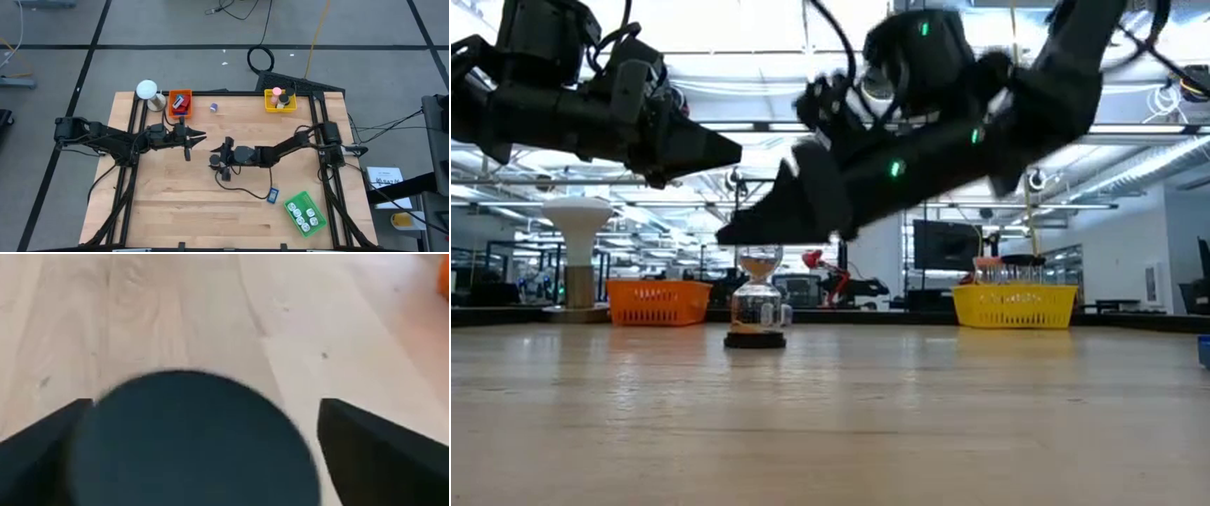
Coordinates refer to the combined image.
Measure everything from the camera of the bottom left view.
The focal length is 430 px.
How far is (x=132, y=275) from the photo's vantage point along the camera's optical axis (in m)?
0.291

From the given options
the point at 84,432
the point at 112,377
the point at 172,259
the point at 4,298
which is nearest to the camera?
the point at 84,432

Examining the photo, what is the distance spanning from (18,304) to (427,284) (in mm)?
312

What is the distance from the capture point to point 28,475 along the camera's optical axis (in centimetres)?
6.6

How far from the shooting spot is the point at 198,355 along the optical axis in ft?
0.808

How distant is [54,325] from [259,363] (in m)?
0.122

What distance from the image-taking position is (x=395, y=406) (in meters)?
0.250

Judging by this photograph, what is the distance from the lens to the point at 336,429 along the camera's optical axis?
0.337 ft

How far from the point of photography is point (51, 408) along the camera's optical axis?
0.198 metres

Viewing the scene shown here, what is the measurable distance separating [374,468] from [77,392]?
0.516ft

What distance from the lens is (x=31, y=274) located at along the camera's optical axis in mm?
269

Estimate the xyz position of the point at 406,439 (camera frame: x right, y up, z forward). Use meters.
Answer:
(0.034, -0.011, 0.087)

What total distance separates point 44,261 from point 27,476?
0.257 meters

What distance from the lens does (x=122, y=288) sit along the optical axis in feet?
0.910

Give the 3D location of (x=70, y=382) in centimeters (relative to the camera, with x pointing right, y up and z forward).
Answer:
(-8.0, -0.1, 21.1)

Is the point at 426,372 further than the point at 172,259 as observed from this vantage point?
No

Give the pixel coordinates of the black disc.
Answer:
[193, 465]

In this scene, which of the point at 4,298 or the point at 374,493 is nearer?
the point at 374,493
